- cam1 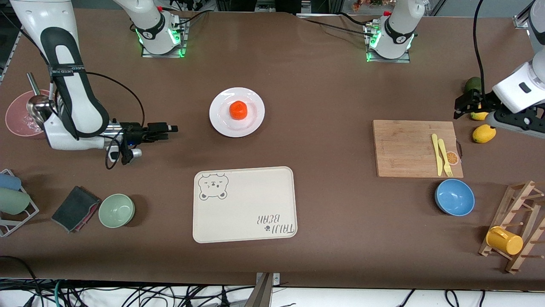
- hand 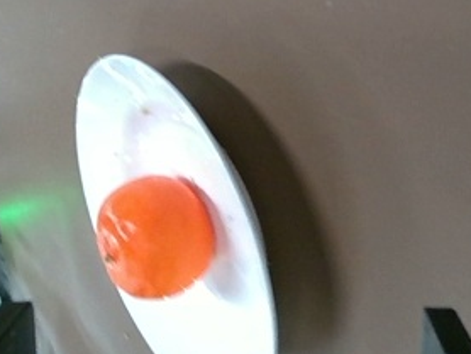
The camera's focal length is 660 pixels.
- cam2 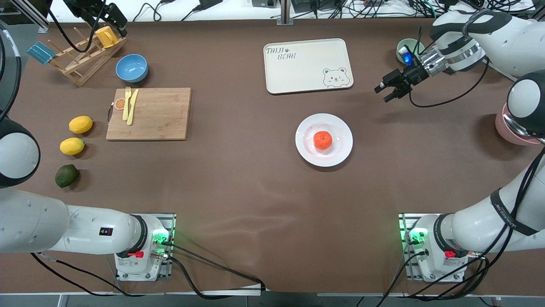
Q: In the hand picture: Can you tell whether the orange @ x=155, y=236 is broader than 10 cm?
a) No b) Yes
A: a
